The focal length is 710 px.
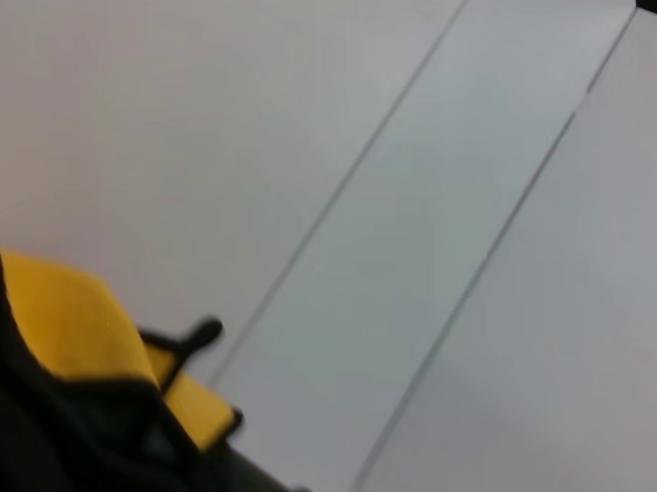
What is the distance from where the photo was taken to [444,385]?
3.167ft

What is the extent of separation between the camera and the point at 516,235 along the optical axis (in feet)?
3.378

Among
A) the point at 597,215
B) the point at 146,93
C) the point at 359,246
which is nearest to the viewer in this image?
the point at 146,93

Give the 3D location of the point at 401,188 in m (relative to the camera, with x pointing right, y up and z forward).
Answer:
(0.080, 0.064, 0.787)

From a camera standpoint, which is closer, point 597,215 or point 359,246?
point 359,246

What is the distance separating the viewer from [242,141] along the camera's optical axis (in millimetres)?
594

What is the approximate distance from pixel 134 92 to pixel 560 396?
0.688m

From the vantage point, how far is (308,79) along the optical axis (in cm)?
61.9

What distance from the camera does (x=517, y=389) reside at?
0.954 meters

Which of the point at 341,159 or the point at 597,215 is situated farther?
the point at 597,215

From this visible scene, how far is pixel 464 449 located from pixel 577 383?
17.2 cm

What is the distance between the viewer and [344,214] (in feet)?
2.381

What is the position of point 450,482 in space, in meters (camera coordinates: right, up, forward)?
(0.156, -0.303, 0.923)

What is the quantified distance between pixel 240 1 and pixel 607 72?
0.789 metres

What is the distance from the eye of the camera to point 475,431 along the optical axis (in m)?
0.941

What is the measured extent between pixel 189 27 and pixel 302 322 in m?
0.334

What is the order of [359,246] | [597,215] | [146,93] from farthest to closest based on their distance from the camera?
[597,215] → [359,246] → [146,93]

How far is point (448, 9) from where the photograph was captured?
29.08 inches

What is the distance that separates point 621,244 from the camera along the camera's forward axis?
1023 millimetres

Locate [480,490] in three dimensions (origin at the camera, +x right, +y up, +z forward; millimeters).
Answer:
(192, -310, 913)

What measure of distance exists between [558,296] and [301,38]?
0.582 meters

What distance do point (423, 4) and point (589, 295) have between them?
19.74 inches

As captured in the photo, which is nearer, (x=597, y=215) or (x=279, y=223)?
(x=279, y=223)
